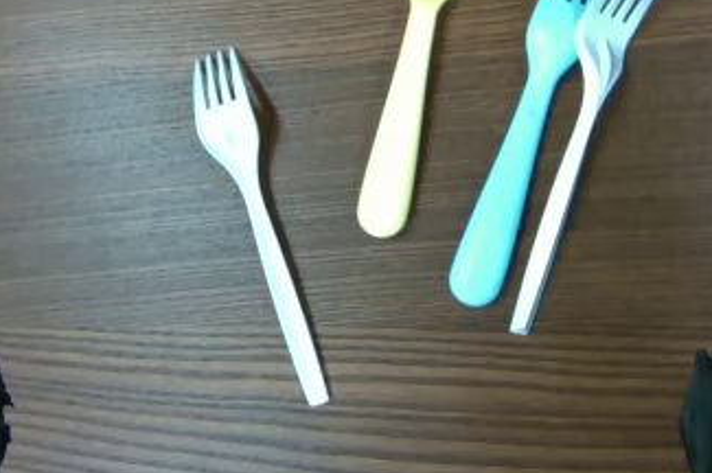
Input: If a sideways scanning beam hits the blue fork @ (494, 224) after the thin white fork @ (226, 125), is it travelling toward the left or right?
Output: Right.
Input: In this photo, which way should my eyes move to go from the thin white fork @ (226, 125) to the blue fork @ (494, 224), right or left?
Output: Right.
